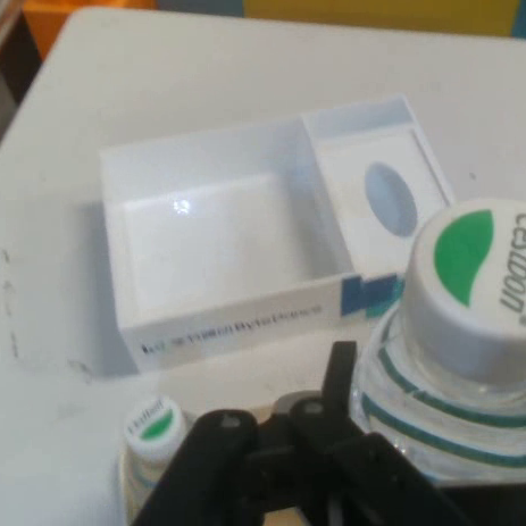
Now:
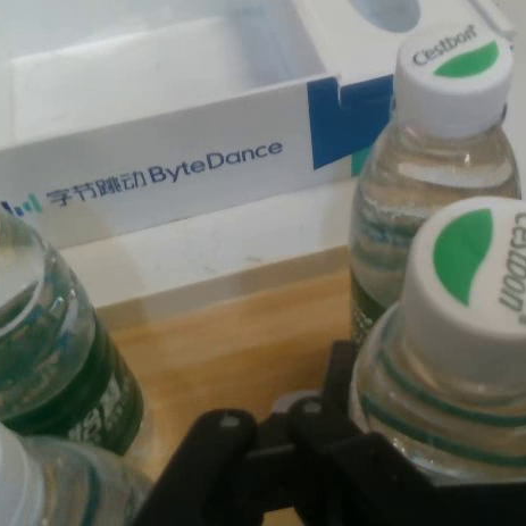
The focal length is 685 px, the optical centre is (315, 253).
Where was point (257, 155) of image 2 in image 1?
[305, 313]
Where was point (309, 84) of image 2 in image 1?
[343, 280]
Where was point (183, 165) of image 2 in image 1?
[256, 321]
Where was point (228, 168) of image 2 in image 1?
[286, 321]
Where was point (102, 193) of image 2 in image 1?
[204, 338]
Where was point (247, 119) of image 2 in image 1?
[301, 298]
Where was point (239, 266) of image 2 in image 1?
[289, 386]
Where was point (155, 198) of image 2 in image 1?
[237, 338]
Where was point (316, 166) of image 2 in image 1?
[342, 315]
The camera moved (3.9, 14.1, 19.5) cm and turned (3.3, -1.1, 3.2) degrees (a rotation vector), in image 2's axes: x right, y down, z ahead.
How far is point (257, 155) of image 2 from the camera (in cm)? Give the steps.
In image 1: (305, 313)
Lens distortion: small
With the camera's turn undone = (305, 313) rotated by (-3.3, 1.1, -3.2) degrees = (323, 353)
Parallax in y = 353 - 155 = 198 px
Pixels from centre = 353 - 253 = 100 px
Depth = (focal length * move down - pixels from centre * move ahead) / parallax = (685 * 14.1 - 100 * 19.5) / 198 = (9658.5 - 1950) / 198 = 7708.5 / 198 = 38.9 cm
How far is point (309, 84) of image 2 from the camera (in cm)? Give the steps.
In image 1: (343, 280)
Lens distortion: small
With the camera's turn undone = (343, 280) rotated by (-3.3, 1.1, -3.2) degrees = (359, 318)
Parallax in y = 318 - 84 = 234 px
Pixels from centre = 318 - 253 = 65 px
Depth = (focal length * move down - pixels from centre * move ahead) / parallax = (685 * 14.1 - 65 * 19.5) / 234 = (9658.5 - 1267.5) / 234 = 8391 / 234 = 35.9 cm
